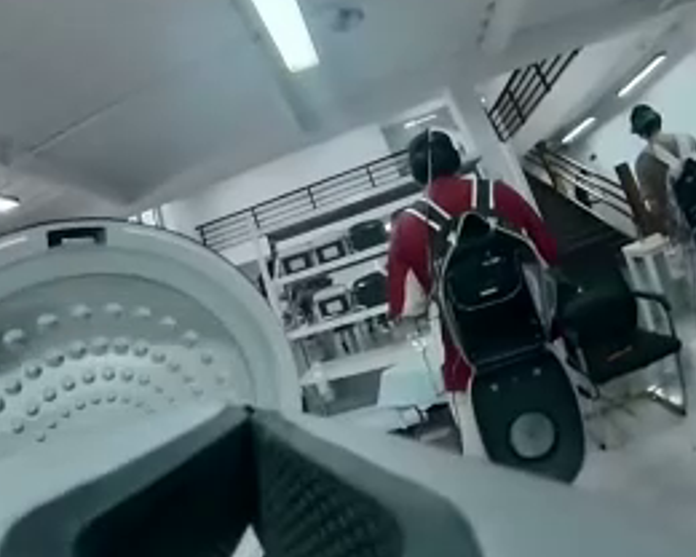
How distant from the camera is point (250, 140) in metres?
3.566

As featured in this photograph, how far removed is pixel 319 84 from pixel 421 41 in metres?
0.906

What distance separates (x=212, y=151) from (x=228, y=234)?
3.134 metres

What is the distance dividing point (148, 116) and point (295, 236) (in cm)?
155.0

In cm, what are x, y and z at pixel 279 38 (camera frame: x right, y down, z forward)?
(-31.0, -121.5, 181.2)

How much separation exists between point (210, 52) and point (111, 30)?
0.667m

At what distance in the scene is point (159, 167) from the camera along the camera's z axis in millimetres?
3437

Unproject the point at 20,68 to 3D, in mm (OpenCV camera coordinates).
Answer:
(-1774, -1134, 1562)

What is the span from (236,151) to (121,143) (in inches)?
44.04

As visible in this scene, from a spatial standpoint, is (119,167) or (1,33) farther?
(119,167)

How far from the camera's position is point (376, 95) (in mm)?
3462

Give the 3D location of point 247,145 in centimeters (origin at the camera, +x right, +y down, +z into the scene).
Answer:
(-92.4, -124.5, 357.6)

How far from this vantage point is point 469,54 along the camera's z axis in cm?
337.8

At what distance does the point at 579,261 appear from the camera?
2.403 meters

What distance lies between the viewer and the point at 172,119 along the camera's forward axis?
2.752 m

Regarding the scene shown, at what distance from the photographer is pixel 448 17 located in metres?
2.736

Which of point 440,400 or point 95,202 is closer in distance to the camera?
point 440,400

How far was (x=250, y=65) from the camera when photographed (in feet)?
8.091

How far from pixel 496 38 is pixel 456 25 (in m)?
0.474

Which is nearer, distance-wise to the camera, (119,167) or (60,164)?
(60,164)

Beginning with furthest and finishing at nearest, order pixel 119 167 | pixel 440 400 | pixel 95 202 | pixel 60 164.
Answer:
pixel 95 202 > pixel 119 167 > pixel 60 164 > pixel 440 400

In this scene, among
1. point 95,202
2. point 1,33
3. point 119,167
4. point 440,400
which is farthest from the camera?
point 95,202

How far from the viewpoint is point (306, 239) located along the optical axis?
10.560ft
